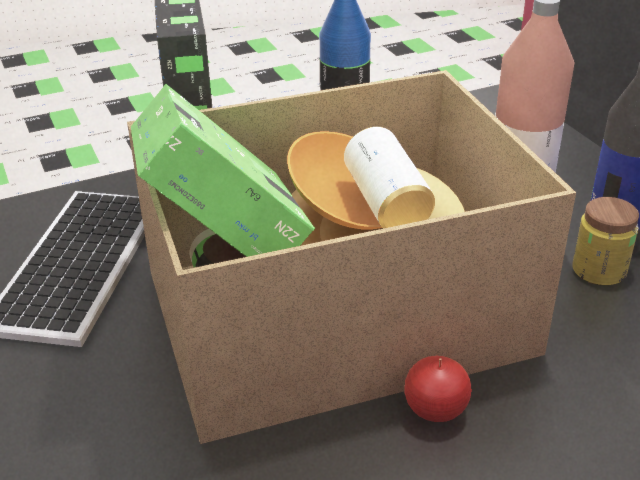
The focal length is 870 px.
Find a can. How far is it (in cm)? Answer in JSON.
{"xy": [388, 178], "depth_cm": 93.0}
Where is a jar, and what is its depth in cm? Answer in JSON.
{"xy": [605, 241], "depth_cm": 104.6}
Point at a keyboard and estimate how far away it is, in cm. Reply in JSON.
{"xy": [72, 270], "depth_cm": 110.1}
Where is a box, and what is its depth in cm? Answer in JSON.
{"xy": [215, 177], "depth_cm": 80.7}
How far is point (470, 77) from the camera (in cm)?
305.0
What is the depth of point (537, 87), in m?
1.059
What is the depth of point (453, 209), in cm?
100.6
